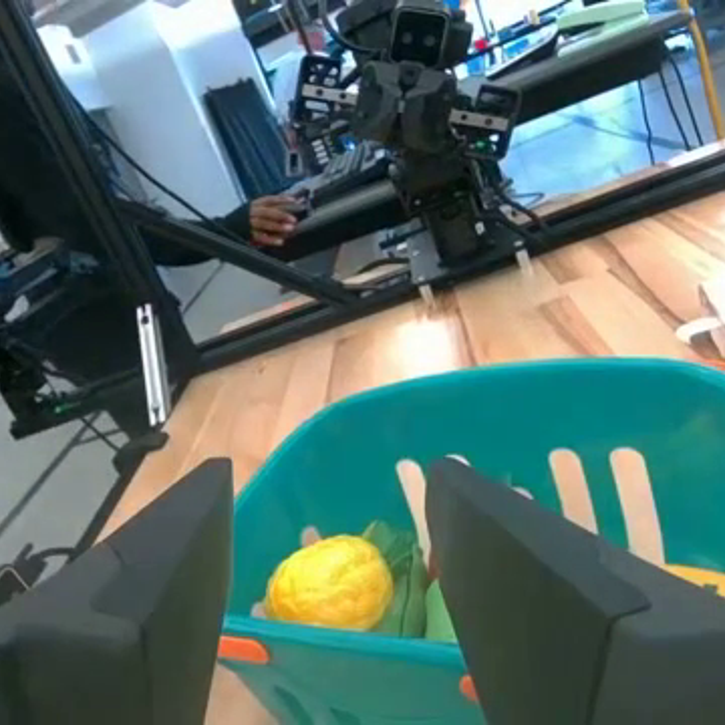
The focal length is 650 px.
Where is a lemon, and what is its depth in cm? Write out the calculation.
Position in the image: (333, 583)
Edges: (274, 574), (392, 587)
Span in the image = sqrt((392 - 274)^2 + (587 - 574)^2) = 119 px
Physical span: about 5.1 cm
Depth = focal length * physical span / span in the image = 650 * 5.1 / 119 = 27.9 cm
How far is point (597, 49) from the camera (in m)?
0.913
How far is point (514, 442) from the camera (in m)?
0.303
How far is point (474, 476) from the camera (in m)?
0.096
